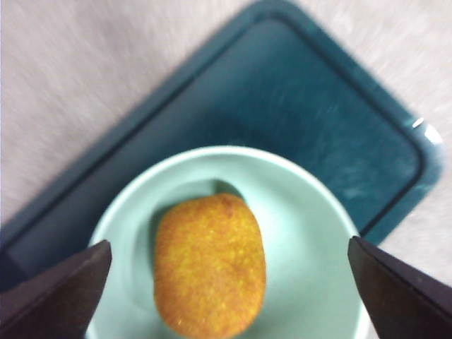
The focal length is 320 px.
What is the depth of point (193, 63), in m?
0.209
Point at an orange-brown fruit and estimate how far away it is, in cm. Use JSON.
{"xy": [210, 265], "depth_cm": 14.7}
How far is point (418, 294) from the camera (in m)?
0.082
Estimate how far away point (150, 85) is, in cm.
21.1
